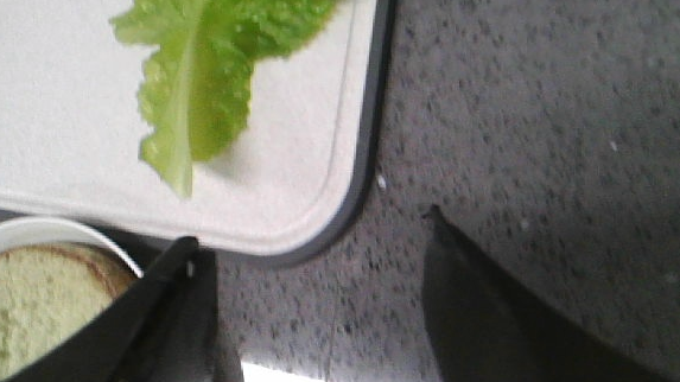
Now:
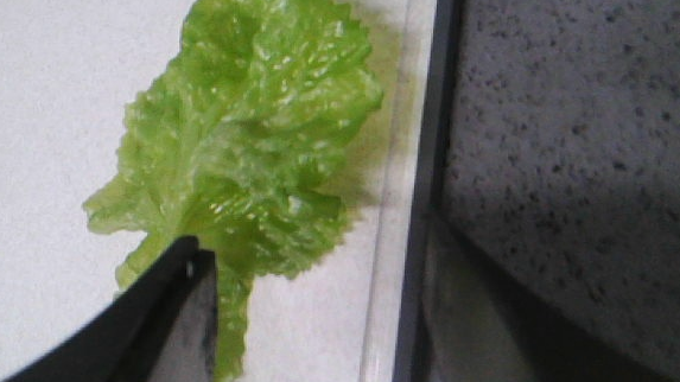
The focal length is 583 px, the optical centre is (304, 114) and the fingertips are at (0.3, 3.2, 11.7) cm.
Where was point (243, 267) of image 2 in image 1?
[249, 54]
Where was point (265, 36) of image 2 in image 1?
out of view
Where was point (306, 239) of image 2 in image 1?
[298, 26]
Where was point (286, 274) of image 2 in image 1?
[281, 54]
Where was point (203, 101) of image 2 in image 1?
out of view
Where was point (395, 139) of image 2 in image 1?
out of view
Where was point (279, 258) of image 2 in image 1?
[276, 45]
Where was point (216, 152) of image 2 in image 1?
out of view
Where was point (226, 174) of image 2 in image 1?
out of view
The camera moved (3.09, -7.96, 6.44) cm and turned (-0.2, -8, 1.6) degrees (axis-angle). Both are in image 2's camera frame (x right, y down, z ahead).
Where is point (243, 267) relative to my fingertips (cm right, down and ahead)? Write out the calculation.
In image 1: (249, 54)
Lens distortion: small
Corrected for the turn = (249, 54) rotated by (0.2, 8, -1.6) degrees = (329, 53)
Shift in y = 53 - 267 = -214 px
Pixels from centre = 53 - 114 = -61 px
Depth = (focal length × move down - pixels from centre × move ahead) / shift = (583 × (-7.96) - (-61) × 6.44) / (-214) = (-4640.68 - (-392.84)) / (-214) = -4247.84 / (-214) = 19.8 cm
Right of the camera = (x - centre x) × depth / focal length = (243 - 304) × 19.8 / 583 = -2.1 cm
Down from the camera = (y - centre y) × depth / focal length = (267 - 114) × 19.8 / 583 = 5.2 cm
Offset = (right, down, depth) - fingertips = (-2.1, 5.2, 19.8) - (0.3, 3.2, 11.7) = (-2.4, 2.0, 8.1) cm
Between the fingers? no
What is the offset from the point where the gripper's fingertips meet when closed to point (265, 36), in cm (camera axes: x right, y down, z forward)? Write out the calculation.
In image 1: out of view, so can't triangulate
Depth ≈ 19.3 cm
Right of the camera = (x - centre x) × depth / focal length = (265 - 304) × 19.3 / 583 = -1.3 cm
Down from the camera = (y - centre y) × depth / focal length = (36 - 114) × 19.3 / 583 = -2.6 cm
Offset = (right, down, depth) - fingertips = (-1.3, -2.6, 19.3) - (0.3, 3.2, 11.7) = (-1.6, -5.8, 7.6) cm
Between the fingers? no
